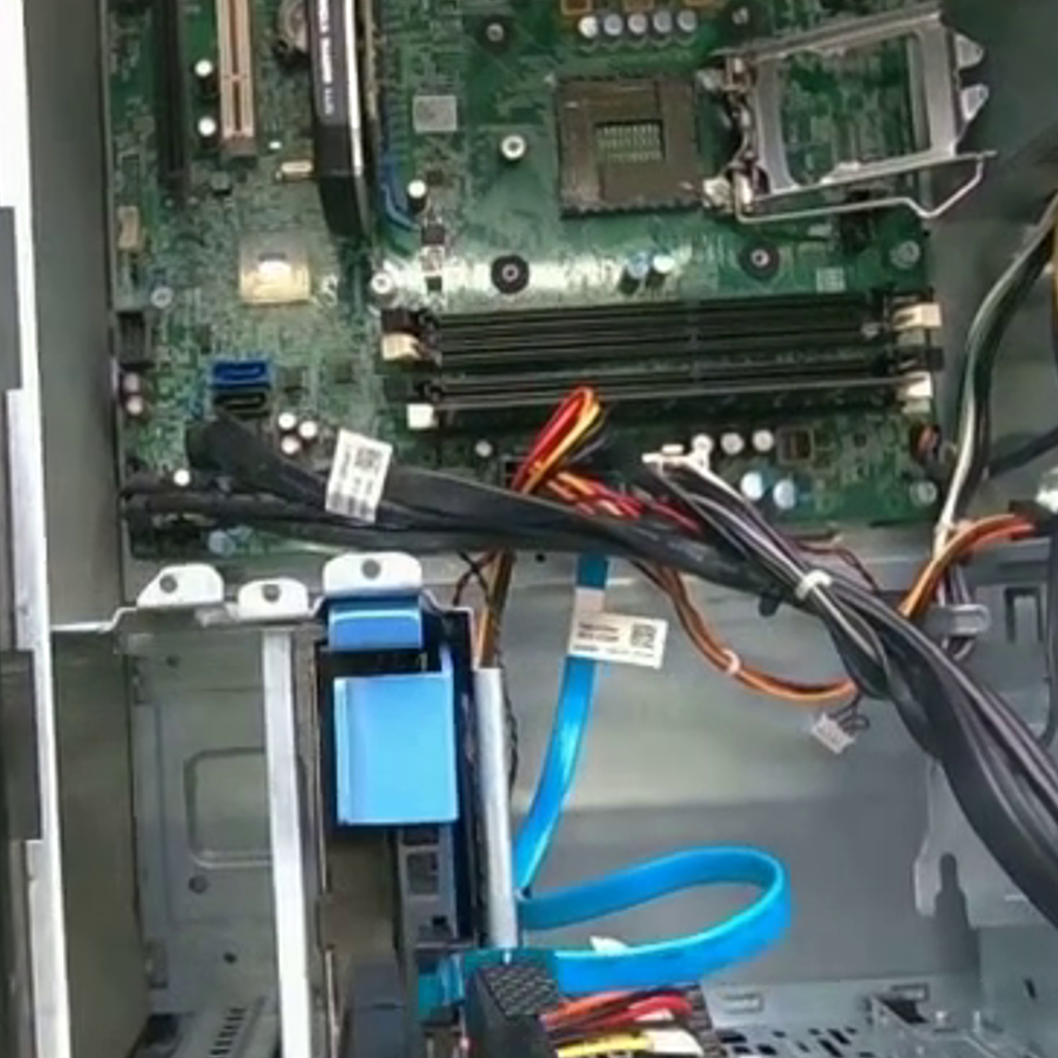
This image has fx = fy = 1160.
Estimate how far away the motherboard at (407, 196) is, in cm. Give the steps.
Actual size ≈ 23.3 cm
Edge pixels: (114, 196), (893, 196)
Size in the image = 893 − 114 = 779 px
Depth = focal length × actual size / size in the image = 1160 × 23.3 / 779 = 34.7 cm
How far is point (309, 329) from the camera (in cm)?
34.9
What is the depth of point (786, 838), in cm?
35.6
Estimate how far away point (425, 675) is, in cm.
20.5
